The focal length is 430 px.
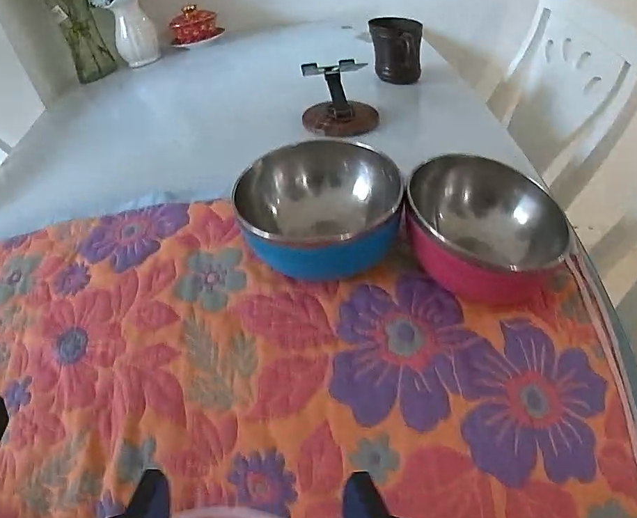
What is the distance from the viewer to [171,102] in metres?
0.62

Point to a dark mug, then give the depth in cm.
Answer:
[397,49], 53.9 cm

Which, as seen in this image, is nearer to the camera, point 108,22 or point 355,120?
point 355,120

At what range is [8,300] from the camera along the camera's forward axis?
335 millimetres

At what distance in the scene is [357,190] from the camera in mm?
316

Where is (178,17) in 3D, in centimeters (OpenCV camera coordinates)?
(-26.5, -54.7, 79.6)

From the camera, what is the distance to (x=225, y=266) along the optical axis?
1.093 ft

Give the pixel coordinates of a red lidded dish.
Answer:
(193,24)

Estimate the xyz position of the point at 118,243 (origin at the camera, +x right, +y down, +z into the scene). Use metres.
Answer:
(-0.184, -0.022, 0.372)

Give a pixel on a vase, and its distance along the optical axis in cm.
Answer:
(135, 36), 75.4 cm

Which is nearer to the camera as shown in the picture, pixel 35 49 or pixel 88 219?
pixel 88 219

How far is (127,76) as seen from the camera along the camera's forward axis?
0.77m

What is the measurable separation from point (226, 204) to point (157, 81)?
18.52 inches

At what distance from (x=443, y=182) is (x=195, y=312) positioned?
0.21m

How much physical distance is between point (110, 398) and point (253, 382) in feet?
0.34

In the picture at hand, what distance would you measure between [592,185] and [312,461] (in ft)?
2.09

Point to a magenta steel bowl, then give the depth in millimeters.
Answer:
(487, 234), 303 millimeters

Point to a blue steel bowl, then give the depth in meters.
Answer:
(316,221), 0.325 meters

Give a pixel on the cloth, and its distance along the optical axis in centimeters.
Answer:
(246,366), 26.8 centimeters

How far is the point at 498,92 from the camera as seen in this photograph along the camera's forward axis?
34.58 inches

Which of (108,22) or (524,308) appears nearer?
(524,308)

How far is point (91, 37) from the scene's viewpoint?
30.02 inches

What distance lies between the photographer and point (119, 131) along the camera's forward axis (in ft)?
1.88
